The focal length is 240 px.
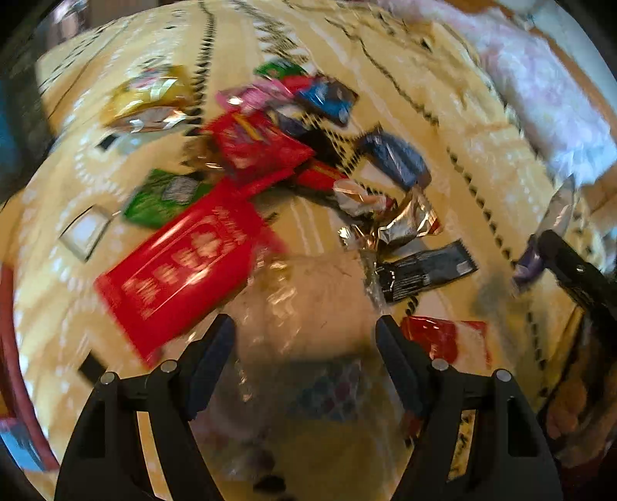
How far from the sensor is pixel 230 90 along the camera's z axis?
0.685ft

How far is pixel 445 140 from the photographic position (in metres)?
0.276

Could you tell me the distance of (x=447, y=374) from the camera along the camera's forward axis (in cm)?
6.4

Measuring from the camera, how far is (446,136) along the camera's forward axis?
28.1cm

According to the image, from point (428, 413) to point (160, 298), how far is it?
132 mm

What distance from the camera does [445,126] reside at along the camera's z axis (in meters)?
0.293

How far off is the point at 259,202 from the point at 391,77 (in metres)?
0.376

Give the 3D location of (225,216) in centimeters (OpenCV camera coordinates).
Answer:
(-4.8, -2.4, 13.3)

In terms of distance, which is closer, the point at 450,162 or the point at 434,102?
the point at 450,162

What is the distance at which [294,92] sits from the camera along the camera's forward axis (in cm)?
21.0

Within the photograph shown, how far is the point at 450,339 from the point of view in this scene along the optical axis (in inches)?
5.26

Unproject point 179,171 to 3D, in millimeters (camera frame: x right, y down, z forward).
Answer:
(-97, -65, 153)

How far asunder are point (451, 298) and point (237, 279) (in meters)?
0.168

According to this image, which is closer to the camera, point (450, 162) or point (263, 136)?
point (263, 136)

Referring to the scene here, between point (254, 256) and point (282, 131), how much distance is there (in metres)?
0.101

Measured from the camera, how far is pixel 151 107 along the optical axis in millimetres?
150

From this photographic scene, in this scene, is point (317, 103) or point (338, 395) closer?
point (338, 395)

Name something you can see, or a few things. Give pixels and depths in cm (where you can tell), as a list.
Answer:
- big red packet (181,269): 11.8 cm
- snacks (270,153): 15.2 cm
- clear bag (309,293)
- yellow patterned bedspread (444,88): 36.1 cm
- black bar (424,269): 16.4 cm
